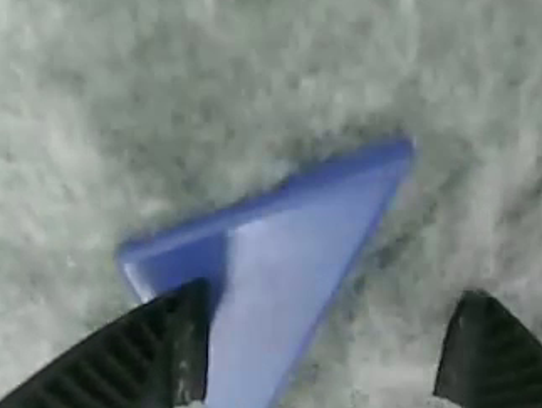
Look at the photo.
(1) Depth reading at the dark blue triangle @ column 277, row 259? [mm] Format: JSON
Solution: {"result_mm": 115}
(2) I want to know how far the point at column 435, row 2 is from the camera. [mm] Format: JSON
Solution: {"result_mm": 101}
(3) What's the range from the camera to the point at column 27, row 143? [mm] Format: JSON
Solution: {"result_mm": 112}
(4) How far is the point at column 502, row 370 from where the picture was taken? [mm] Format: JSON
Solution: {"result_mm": 106}
